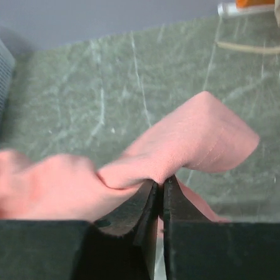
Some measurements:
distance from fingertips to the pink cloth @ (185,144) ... 25 mm
